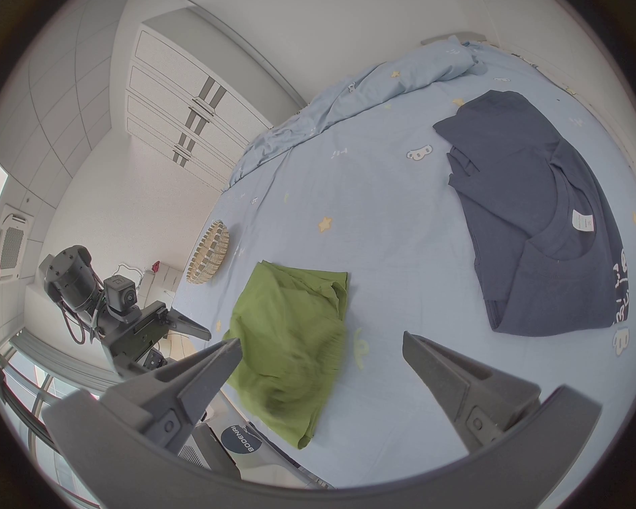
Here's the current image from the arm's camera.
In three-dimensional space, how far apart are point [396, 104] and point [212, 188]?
approximately 2580 mm
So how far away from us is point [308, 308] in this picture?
approximately 231 mm
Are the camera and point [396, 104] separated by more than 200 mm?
yes
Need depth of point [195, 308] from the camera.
approximately 630 mm
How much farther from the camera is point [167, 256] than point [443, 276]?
approximately 2408 mm
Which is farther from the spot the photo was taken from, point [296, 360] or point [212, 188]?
point [212, 188]
